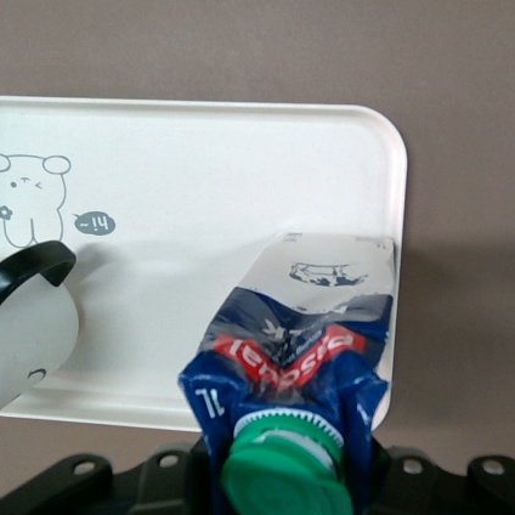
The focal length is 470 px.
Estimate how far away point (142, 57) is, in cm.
29.3
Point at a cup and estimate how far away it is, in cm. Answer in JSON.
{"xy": [4, 316], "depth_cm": 25.4}
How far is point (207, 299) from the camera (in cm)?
31.7
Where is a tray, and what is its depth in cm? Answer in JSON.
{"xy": [169, 192], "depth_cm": 30.6}
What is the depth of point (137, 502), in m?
0.099
